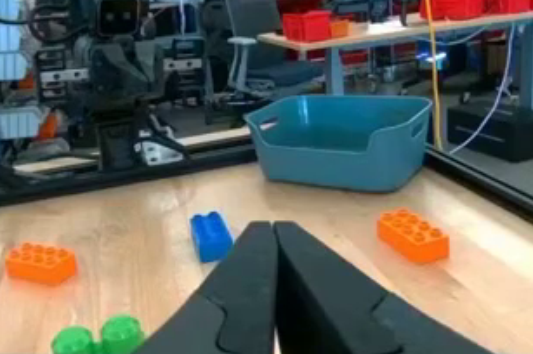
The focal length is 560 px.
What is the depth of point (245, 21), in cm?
338.4
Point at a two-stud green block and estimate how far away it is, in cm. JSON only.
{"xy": [122, 335], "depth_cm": 36.4}
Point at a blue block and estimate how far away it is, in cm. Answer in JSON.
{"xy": [210, 236], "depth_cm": 51.9}
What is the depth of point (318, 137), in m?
0.765
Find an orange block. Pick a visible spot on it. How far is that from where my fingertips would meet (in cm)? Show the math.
Where the fingertips would meet: pixel (270, 243), depth ≈ 10.9 cm
Orange block: pixel (412, 236), depth ≈ 47.8 cm
Ahead = object depth - fingertip depth = 47.8 - 10.9 = 36.9 cm
Right of the fingertips ≈ 15.7 cm
Down from the fingertips ≈ 5.8 cm
Total distance = √(ahead² + right² + down²) = √(36.9² + 15.7² + 5.8²) = 40.5 cm
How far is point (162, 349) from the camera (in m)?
0.059
